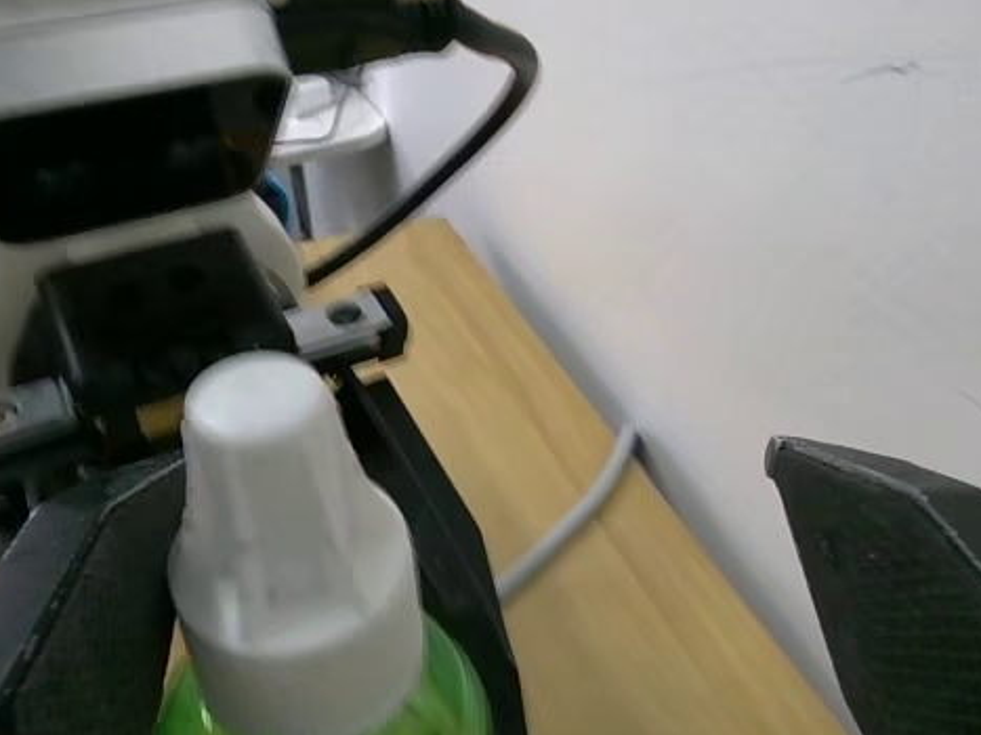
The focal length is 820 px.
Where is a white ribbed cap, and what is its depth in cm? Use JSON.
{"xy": [290, 570], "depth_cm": 7.9}
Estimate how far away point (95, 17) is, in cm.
9.3
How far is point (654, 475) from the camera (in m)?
0.406
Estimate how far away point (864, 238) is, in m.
0.243
